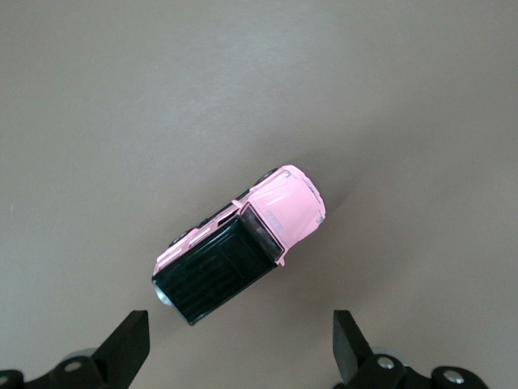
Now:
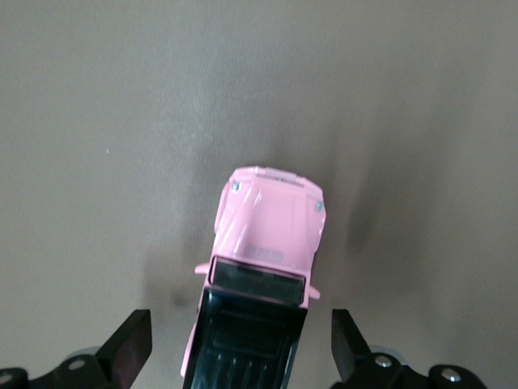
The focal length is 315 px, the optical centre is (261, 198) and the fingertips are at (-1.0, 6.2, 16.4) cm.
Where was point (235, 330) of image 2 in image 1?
[234, 248]
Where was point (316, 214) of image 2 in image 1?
[315, 223]
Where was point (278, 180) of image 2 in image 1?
[310, 189]
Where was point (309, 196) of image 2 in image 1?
[319, 211]
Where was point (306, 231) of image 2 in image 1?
[302, 228]
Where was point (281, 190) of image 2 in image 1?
[308, 196]
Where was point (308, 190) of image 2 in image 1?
[320, 207]
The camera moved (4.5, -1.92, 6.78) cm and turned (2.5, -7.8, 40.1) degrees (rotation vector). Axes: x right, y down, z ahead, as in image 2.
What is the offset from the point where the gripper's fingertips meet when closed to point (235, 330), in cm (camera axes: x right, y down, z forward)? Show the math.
In image 1: (234, 248)
Lens distortion: small
With the camera's turn undone = (234, 248) rotated by (-2.5, 7.8, -40.1) degrees = (317, 253)
Disparity in x = 317 - 235 = 82 px
Pixels from centre = 317 - 261 = 56 px
Depth = (focal length * move right - pixels from centre * move ahead) / disparity = (315 * 4.5 - 56 * 6.78) / 82 = (1417.5 - 379.68) / 82 = 1037.82 / 82 = 12.7 cm
Right of the camera = (x - centre x) * depth / focal length = (235 - 261) * 12.7 / 315 = -1.0 cm
Down from the camera = (y - centre y) * depth / focal length = (330 - 198) * 12.7 / 315 = 5.3 cm
From the fingertips = (right, down, depth) - fingertips = (-1.0, 5.3, 12.7) - (-1.0, 6.2, 16.4) = (0.0, -0.9, -3.7) cm
If I closed now, would that point be between the fingertips? maybe
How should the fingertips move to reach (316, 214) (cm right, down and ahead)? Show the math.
In image 1: (315, 223)
Lens distortion: small
With the camera's turn undone = (315, 223) rotated by (-2.5, 7.8, -40.1) degrees = (365, 180)
Disparity in x = 365 - 316 = 49 px
Pixels from centre = 365 - 261 = 104 px
Depth = (focal length * move right - pixels from centre * move ahead) / disparity = (315 * 4.5 - 104 * 6.78) / 49 = (1417.5 - 705.12) / 49 = 712.38 / 49 = 14.5 cm
Right of the camera = (x - centre x) * depth / focal length = (316 - 261) * 14.5 / 315 = 2.5 cm
Down from the camera = (y - centre y) * depth / focal length = (214 - 198) * 14.5 / 315 = 0.7 cm
From the fingertips = (right, down, depth) - fingertips = (2.5, 0.7, 14.5) - (-1.0, 6.2, 16.4) = (3.5, -5.5, -1.9) cm
If I closed now, would that point be between the fingertips? no
